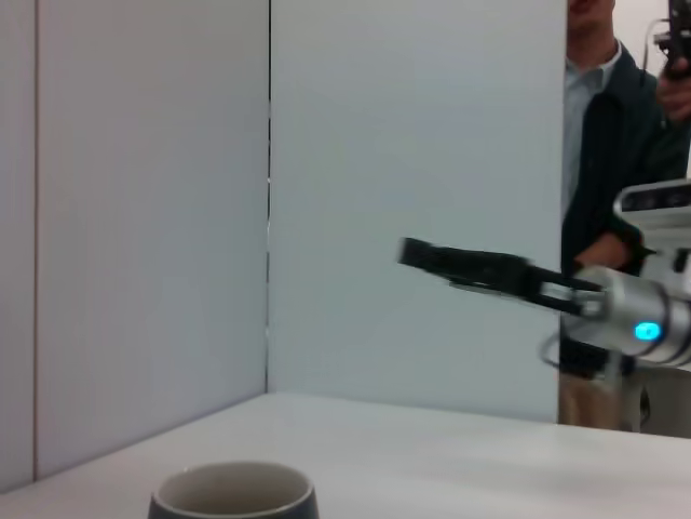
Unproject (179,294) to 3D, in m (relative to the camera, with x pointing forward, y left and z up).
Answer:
(0.753, 0.181, -0.037)

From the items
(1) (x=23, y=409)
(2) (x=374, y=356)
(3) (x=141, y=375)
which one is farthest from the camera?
(2) (x=374, y=356)

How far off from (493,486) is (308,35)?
63.3 cm

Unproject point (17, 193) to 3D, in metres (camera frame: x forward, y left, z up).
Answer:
(0.534, 0.258, 0.056)

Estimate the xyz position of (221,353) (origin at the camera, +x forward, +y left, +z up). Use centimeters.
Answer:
(83.7, 14.8, -11.5)

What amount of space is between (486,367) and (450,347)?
0.166 feet

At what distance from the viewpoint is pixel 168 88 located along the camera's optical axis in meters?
0.72

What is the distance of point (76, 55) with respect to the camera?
603mm

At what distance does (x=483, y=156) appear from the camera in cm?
82.9

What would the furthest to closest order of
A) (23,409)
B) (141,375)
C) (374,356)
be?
1. (374,356)
2. (141,375)
3. (23,409)

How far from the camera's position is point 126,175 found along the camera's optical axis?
0.67 metres

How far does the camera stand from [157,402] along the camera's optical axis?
2.377 feet

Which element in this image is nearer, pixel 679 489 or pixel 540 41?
pixel 679 489

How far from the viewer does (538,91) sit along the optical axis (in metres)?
0.80

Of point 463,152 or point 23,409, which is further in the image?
point 463,152

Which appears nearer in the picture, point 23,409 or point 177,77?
point 23,409

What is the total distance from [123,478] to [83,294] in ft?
0.56

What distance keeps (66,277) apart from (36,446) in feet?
0.48

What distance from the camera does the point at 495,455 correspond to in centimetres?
66.5

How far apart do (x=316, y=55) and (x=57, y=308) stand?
50.7 cm

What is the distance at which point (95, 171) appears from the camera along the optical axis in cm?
62.8

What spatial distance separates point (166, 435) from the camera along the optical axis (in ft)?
2.41

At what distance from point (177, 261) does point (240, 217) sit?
142 millimetres
